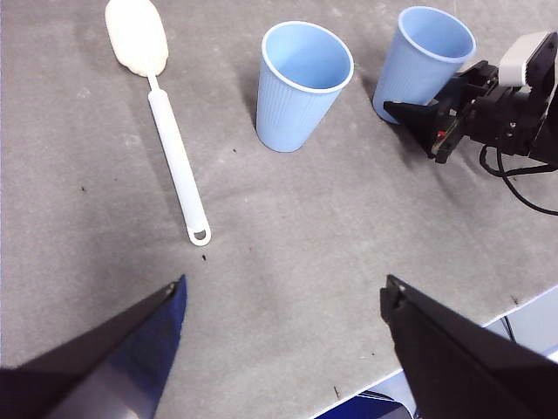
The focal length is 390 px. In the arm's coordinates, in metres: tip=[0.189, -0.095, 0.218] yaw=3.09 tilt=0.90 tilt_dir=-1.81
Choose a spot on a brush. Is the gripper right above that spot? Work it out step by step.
Brush: pixel (166, 132)
Where the gripper would land: (224, 376)
Offset right in the picture ≈ -0.074 m
Offset up in the picture ≈ 0.210 m
Picture right, in the arm's axes = (cos(yaw), sin(yaw)) = (cos(3.09), sin(3.09)) = (-0.999, 0.052)
Picture up, in the arm's axes = (-sin(yaw), cos(yaw)) = (-0.052, -0.999)
Move = offset right * picture right + offset up * picture up = -0.074 * (-0.999, 0.052) + 0.210 * (-0.052, -0.999) = (0.063, -0.214) m
Target = tip + move = (0.189, -0.095) + (0.063, -0.214) = (0.252, -0.309) m
Length of the move = sqrt(0.063^2 + (-0.214)^2) = 0.223 m
Lined up (within 0.02 m)? 0.223 >= 0.02, so no
